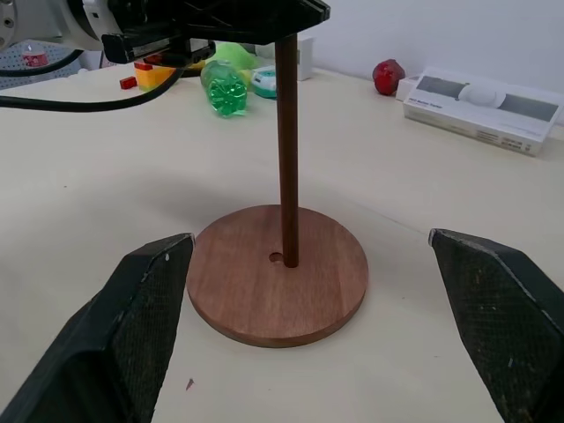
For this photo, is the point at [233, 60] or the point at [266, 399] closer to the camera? the point at [266, 399]
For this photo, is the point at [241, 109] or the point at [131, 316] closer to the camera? the point at [131, 316]
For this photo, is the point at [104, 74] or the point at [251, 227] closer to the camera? the point at [251, 227]
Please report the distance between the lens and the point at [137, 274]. about 7.0 cm
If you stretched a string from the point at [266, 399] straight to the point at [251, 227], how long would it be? about 13.8 cm
